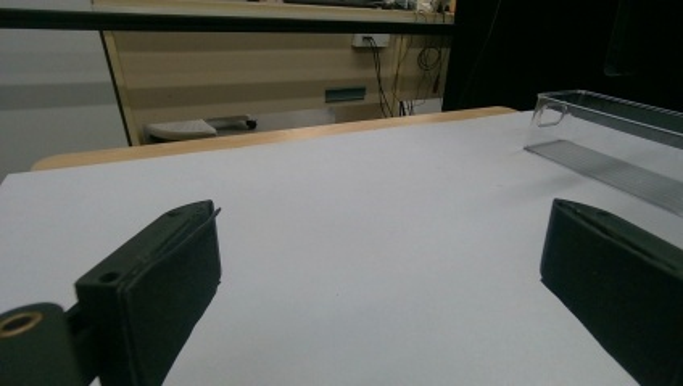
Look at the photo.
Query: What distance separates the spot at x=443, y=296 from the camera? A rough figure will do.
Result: 9in
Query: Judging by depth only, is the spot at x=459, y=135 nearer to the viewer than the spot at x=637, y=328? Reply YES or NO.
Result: NO
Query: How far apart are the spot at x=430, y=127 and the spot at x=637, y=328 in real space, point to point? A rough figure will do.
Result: 19in
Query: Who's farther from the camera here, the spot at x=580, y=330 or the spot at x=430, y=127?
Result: The spot at x=430, y=127
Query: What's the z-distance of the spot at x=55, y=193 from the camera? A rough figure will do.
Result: 12in
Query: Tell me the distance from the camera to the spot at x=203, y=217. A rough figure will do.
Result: 3in
